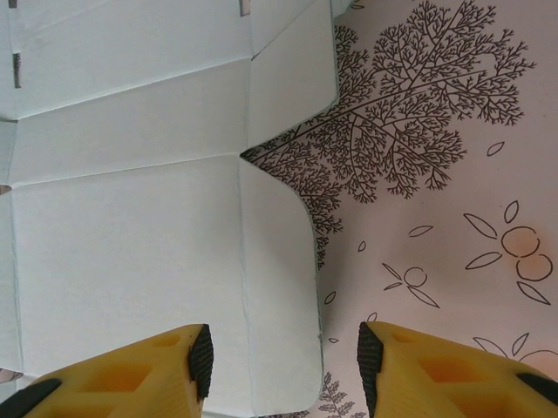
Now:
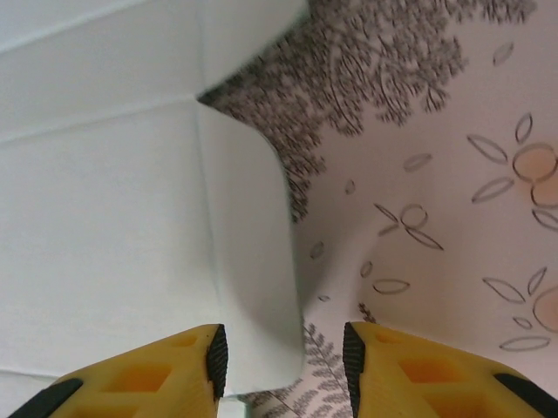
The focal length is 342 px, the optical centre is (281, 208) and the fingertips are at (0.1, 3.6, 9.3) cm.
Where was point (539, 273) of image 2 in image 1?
[522, 336]
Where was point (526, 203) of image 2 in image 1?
[512, 275]
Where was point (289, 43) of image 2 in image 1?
[318, 121]
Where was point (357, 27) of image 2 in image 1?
[375, 114]
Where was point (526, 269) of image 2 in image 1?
[510, 332]
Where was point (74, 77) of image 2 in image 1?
[136, 128]
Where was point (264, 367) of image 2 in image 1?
[285, 390]
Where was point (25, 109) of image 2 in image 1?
[92, 152]
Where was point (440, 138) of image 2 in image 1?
[441, 213]
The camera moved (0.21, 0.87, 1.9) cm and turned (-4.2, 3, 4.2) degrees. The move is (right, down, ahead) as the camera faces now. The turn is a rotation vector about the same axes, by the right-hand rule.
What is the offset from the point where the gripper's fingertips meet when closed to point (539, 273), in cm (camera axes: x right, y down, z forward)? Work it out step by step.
Match in image 1: (522, 336)
Lens distortion: small
Without the rotation = (522, 336) rotated by (4.2, -3, -4.2) degrees = (499, 288)
Parallax in x = 499 - 539 = -40 px
Pixels from centre = 499 - 281 = 218 px
Depth = (focal length × move right - pixels from centre × move ahead) / parallax = (342 × 0.21 - 218 × 1.9) / (-40) = (71.82 - 414.2) / (-40) = -342.38 / (-40) = 8.6 cm
Right of the camera = (x - centre x) × depth / focal length = (539 - 281) × 8.6 / 342 = 6.5 cm
Down from the camera = (y - centre y) × depth / focal length = (273 - 208) × 8.6 / 342 = 1.6 cm
Offset = (right, down, depth) - fingertips = (6.5, 1.6, 8.6) - (0.1, 3.6, 9.3) = (6.4, -2.0, -0.7) cm
Would closing now pinch that exact spot? no
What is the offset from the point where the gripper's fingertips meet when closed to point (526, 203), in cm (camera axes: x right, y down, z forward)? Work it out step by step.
Match in image 1: (512, 275)
Lens distortion: small
Without the rotation = (512, 275) rotated by (4.2, -3, -4.2) degrees = (488, 232)
Parallax in x = 488 - 526 = -38 px
Pixels from centre = 488 - 281 = 207 px
Depth = (focal length × move right - pixels from centre × move ahead) / parallax = (342 × 0.21 - 207 × 1.9) / (-38) = (71.82 - 393.3) / (-38) = -321.48 / (-38) = 8.5 cm
Right of the camera = (x - centre x) × depth / focal length = (526 - 281) × 8.5 / 342 = 6.1 cm
Down from the camera = (y - centre y) × depth / focal length = (203 - 208) × 8.5 / 342 = -0.1 cm
Offset = (right, down, depth) - fingertips = (6.1, -0.1, 8.5) - (0.1, 3.6, 9.3) = (6.0, -3.7, -0.8) cm
Would closing now pinch that exact spot? no
